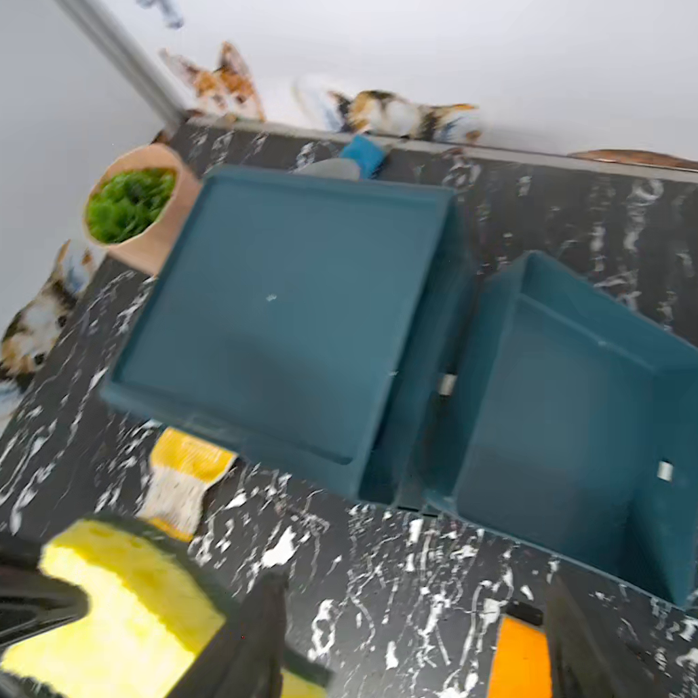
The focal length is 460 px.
Straight-line range from the fingertips to the yellow sponge at pixel column 112, row 660: 12.9 centimetres.
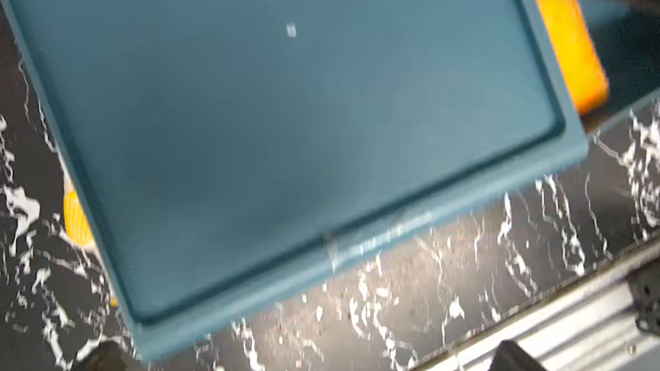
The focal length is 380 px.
Straight-line range from the fingertips to the orange sponge at pixel column 560, row 9: 20.3 centimetres.
